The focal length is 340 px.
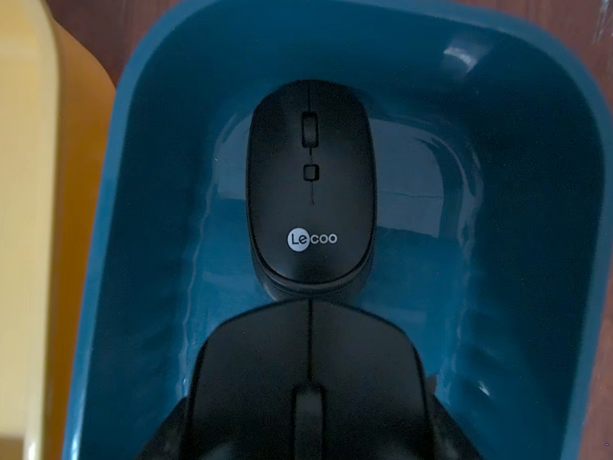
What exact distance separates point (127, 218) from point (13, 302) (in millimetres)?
109

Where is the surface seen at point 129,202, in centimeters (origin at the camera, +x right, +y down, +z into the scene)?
(-6.1, -0.9, 11.9)

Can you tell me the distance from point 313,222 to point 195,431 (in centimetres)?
8.3

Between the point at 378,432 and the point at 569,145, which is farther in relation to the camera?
the point at 569,145

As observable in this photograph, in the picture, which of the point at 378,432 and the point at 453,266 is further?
the point at 453,266

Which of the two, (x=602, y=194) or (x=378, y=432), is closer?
(x=378, y=432)

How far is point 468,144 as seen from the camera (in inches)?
6.42

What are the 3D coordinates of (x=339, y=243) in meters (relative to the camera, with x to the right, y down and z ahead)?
(0.014, 0.005, 0.138)

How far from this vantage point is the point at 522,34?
0.106 m

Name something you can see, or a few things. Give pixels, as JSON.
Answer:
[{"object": "black mouse", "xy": [309, 386]}]

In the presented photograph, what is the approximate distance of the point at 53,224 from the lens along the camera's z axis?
0.112m

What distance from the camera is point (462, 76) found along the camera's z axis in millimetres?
134

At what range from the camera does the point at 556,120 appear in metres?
0.115

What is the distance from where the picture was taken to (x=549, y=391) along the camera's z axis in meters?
0.116

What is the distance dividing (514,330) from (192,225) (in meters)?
0.150

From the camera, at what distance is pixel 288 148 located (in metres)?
0.139

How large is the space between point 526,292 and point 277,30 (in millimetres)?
135

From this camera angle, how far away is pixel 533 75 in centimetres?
11.3
